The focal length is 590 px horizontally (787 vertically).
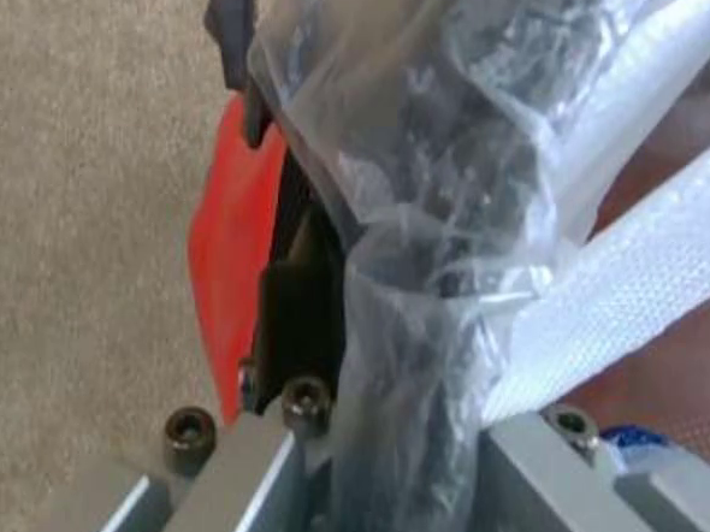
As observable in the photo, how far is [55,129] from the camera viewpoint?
0.400m

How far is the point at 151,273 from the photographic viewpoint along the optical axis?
429 millimetres

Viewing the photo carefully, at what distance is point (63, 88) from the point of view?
1.334ft

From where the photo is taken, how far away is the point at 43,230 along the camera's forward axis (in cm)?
38.9

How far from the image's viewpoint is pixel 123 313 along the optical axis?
0.415 metres

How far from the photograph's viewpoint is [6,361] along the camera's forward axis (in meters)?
0.369

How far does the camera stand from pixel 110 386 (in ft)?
1.329

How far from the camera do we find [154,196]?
1.430ft

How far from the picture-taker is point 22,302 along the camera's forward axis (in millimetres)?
377
